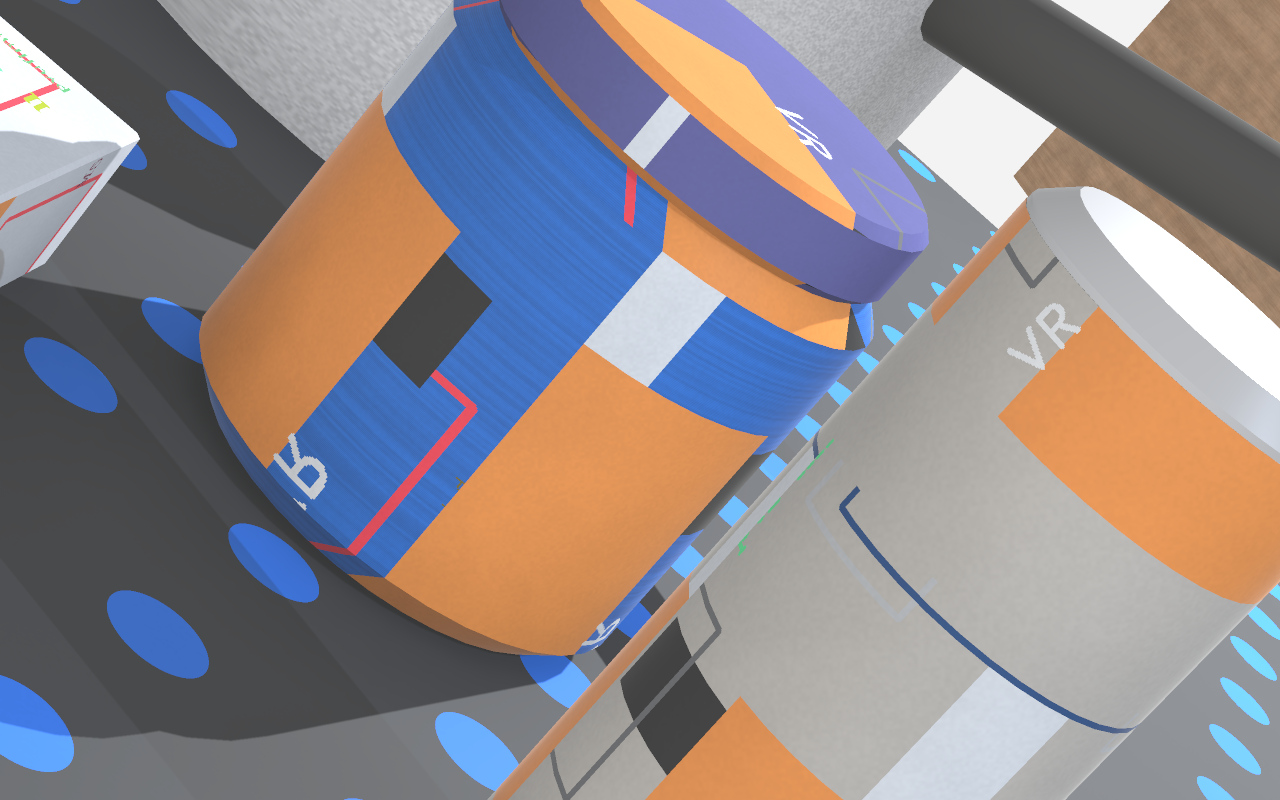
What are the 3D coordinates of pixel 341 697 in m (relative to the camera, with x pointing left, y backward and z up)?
(0.044, -0.425, -0.044)

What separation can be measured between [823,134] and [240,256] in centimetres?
12.2

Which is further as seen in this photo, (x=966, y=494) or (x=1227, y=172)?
(x=1227, y=172)

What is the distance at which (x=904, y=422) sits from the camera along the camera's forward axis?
337 mm

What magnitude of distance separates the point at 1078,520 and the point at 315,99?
307 millimetres

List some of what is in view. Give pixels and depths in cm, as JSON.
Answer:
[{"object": "jar", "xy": [555, 308], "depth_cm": 43.5}]

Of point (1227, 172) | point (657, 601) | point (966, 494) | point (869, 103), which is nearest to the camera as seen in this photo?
point (966, 494)

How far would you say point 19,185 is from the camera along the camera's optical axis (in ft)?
1.36

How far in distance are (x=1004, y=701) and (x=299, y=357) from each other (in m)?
0.16

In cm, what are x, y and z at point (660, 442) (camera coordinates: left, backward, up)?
(-0.3, -44.7, -0.7)

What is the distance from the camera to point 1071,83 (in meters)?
0.60

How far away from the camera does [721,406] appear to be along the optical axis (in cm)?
44.7

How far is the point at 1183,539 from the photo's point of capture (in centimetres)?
32.6

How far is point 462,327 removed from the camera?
43.9cm

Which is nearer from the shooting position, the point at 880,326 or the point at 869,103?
the point at 869,103

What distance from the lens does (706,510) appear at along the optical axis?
46.8cm

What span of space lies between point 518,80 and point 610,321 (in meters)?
0.04

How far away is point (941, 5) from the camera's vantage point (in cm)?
61.3
